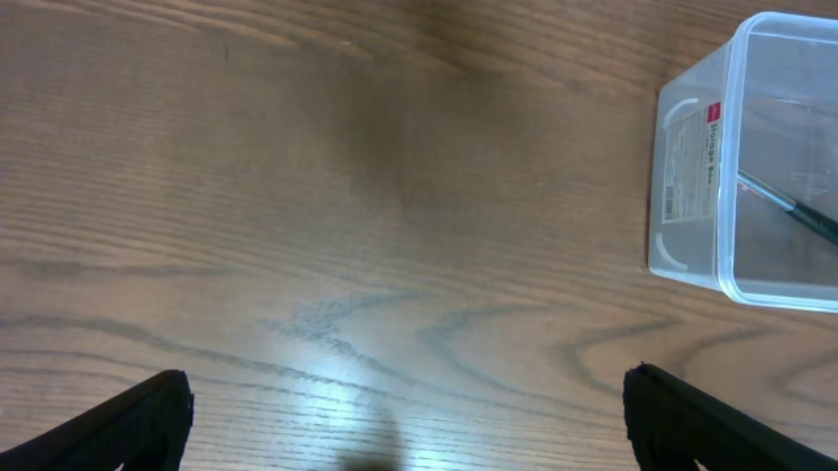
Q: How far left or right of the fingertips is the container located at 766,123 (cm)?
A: 30.8 to the right
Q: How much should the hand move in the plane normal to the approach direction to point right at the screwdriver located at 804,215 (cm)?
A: 34.0 to the right, 7.5 down
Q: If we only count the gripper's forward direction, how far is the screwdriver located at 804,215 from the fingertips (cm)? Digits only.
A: 27.4
